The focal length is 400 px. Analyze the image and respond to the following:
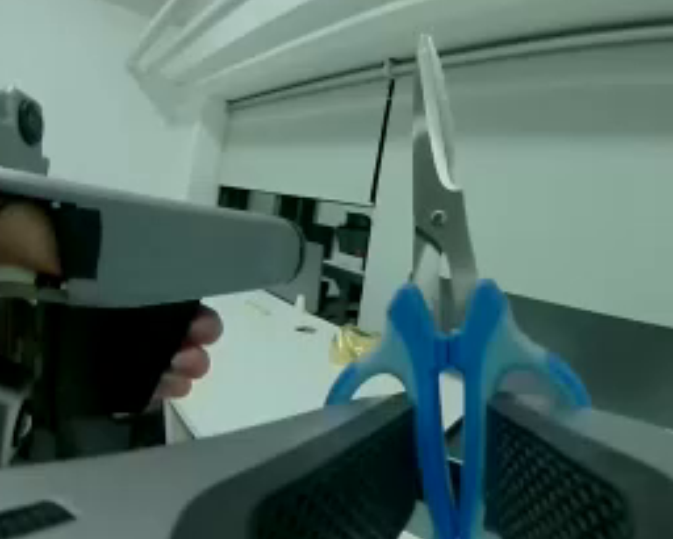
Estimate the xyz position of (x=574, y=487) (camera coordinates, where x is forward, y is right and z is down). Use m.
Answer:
(0.065, 0.043, 0.045)

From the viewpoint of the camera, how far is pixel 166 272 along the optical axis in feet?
0.412

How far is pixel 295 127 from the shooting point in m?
2.167

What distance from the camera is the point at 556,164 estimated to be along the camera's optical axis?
1004 millimetres

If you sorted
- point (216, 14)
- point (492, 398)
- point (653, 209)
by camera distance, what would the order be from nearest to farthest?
point (492, 398), point (653, 209), point (216, 14)

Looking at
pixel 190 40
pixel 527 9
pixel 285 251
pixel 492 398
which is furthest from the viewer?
pixel 190 40

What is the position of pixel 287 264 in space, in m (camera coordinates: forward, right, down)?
(0.150, -0.018, -0.002)

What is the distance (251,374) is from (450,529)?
881 mm

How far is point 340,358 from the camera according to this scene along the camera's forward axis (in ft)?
3.459

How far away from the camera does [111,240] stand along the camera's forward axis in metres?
0.114

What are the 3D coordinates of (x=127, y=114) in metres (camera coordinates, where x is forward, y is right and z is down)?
(3.120, -1.770, -1.188)

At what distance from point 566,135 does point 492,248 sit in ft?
1.406

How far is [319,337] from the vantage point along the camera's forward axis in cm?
124.7

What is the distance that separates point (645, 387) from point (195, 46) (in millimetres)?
3371

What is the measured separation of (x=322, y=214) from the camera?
2287 mm

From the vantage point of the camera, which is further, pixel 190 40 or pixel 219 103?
pixel 219 103

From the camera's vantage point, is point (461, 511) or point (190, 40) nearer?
point (461, 511)

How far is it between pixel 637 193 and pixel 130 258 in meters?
1.102

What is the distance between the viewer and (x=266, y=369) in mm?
980

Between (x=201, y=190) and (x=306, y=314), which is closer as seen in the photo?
(x=306, y=314)

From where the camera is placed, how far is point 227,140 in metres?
2.935

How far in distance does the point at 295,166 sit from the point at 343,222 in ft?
1.336

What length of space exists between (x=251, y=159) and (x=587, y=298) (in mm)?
2211
